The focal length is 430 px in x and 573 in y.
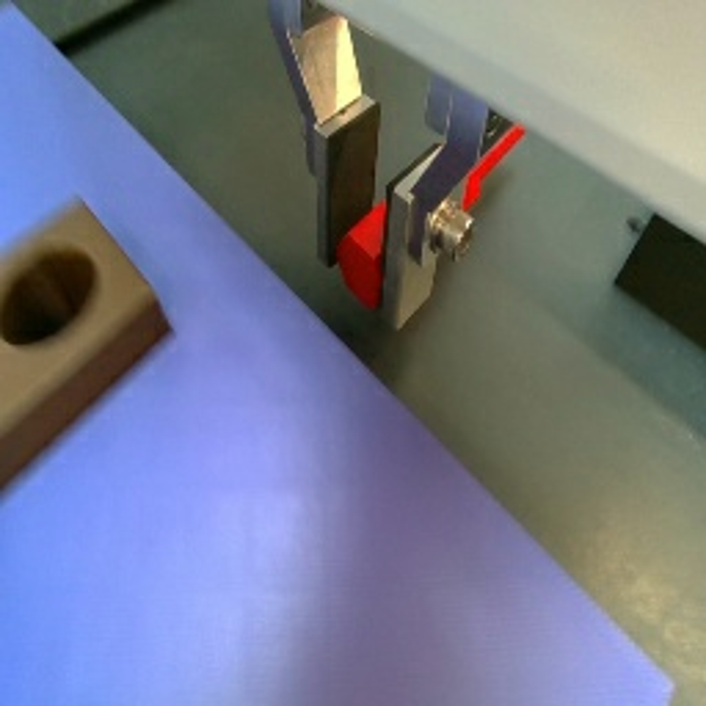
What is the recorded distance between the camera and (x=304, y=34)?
0.385 ft

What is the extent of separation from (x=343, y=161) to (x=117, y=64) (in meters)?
0.173

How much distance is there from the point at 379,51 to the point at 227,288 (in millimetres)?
190

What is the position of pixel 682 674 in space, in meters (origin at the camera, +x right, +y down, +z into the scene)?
(0.090, 0.064, 0.115)

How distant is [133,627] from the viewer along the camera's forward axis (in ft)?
0.225

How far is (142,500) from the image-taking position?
7.7cm

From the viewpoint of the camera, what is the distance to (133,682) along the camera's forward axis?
66 millimetres

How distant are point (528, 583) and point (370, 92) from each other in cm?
20.2

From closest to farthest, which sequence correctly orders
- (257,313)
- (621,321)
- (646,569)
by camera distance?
(257,313), (646,569), (621,321)

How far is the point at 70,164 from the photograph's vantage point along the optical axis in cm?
11.5

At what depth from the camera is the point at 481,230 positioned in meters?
0.183

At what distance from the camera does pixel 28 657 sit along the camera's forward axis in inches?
2.63

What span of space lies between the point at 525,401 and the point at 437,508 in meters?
0.085

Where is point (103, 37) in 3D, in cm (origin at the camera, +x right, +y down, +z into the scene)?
(-13.8, -13.7, 24.5)

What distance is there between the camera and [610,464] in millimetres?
139

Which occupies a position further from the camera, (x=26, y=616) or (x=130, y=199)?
(x=130, y=199)

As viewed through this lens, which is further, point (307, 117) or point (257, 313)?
point (307, 117)

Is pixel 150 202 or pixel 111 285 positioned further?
pixel 150 202

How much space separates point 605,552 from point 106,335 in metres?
0.139

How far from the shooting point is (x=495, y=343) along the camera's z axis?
159 mm

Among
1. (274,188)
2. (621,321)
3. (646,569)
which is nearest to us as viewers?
(646,569)

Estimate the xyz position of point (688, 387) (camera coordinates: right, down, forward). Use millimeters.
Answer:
(122, 8, 152)
